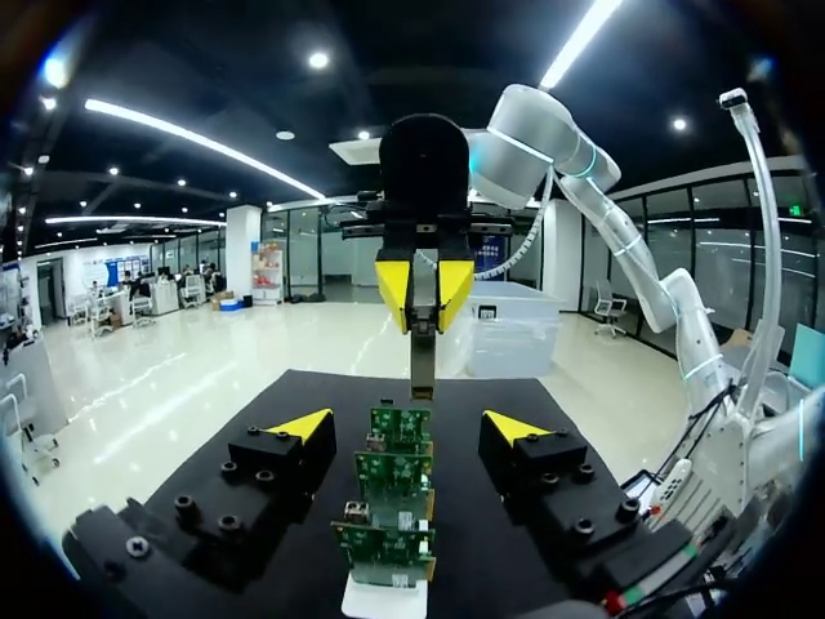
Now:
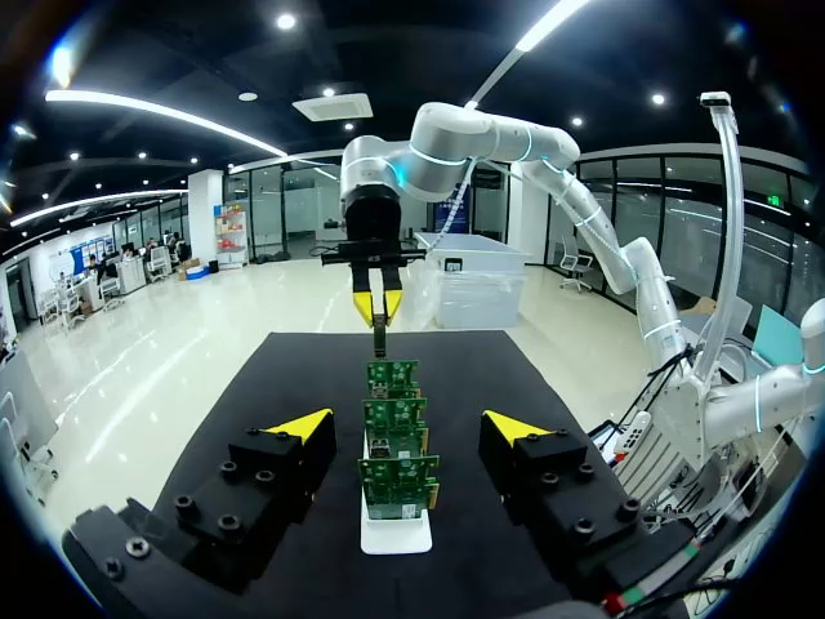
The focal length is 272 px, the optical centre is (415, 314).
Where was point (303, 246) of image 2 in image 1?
[339, 290]
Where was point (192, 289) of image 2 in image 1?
[224, 320]
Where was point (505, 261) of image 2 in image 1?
[540, 307]
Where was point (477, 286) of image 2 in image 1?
[511, 334]
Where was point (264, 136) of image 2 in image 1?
[302, 176]
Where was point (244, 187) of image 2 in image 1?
[282, 227]
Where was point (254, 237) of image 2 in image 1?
[290, 277]
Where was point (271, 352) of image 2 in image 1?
[287, 384]
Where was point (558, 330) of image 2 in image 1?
[593, 378]
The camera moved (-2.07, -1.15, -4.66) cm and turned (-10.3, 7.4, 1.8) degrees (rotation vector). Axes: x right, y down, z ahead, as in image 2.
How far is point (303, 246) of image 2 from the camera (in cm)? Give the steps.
In image 1: (339, 290)
Lens distortion: too large to triangulate
Estimated depth: about 543.2 cm
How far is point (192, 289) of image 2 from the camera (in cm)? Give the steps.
In image 1: (224, 320)
Lens distortion: too large to triangulate
Estimated depth: about 381.3 cm
